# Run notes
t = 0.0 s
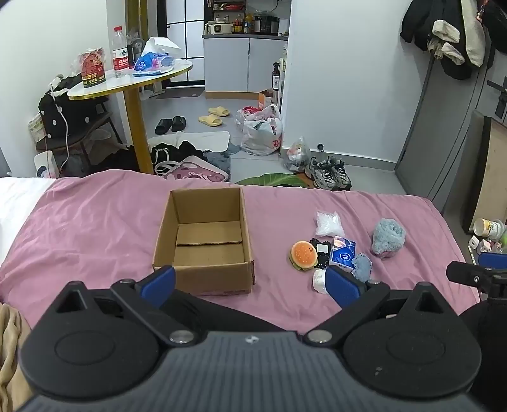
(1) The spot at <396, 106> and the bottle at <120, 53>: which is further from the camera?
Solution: the spot at <396, 106>
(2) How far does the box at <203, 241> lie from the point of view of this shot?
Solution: around 1.6 feet
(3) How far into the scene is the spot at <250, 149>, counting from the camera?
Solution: around 5.0 feet
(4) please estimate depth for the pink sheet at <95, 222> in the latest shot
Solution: around 1.6 feet
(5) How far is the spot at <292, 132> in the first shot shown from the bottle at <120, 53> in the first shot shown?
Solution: around 3.7 feet
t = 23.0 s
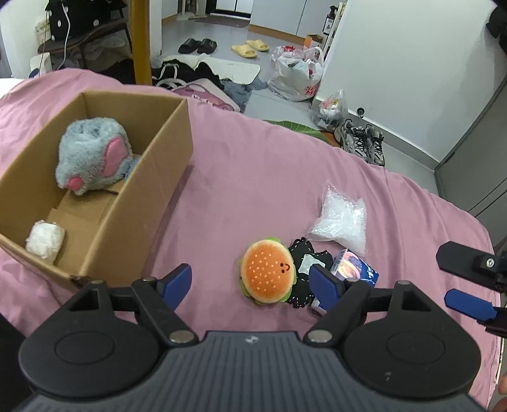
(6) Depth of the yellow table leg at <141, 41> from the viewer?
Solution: around 2.1 feet
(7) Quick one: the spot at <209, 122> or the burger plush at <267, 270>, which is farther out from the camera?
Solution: the spot at <209, 122>
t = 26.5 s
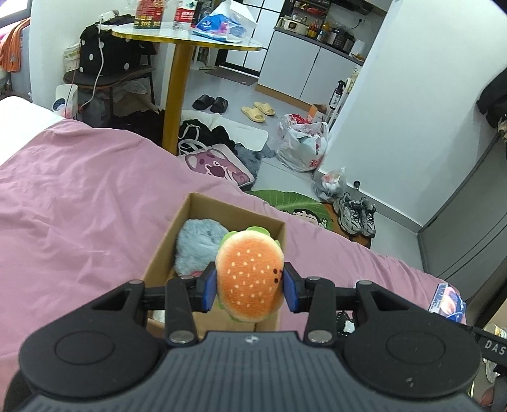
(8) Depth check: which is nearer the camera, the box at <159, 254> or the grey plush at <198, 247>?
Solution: the box
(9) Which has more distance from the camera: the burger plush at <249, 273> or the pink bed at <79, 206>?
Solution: the pink bed
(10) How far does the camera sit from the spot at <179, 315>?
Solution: around 0.2 feet
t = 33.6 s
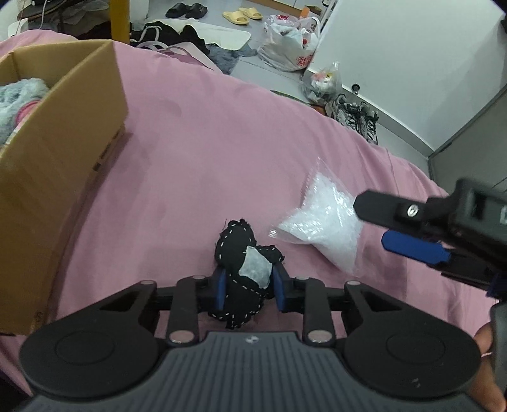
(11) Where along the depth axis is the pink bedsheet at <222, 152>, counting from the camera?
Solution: around 0.6 feet
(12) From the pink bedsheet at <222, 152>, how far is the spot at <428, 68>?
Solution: around 3.9 feet
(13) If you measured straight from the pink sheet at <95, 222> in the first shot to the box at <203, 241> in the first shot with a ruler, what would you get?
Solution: around 1.0 feet
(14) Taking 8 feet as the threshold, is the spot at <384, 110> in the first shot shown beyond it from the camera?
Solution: no
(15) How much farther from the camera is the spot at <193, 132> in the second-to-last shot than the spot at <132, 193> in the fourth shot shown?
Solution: 3.2 feet
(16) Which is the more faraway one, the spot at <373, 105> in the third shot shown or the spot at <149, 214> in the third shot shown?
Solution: the spot at <373, 105> in the third shot shown
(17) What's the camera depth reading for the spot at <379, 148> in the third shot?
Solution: around 3.9 feet
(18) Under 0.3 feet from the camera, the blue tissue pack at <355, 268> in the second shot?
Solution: no
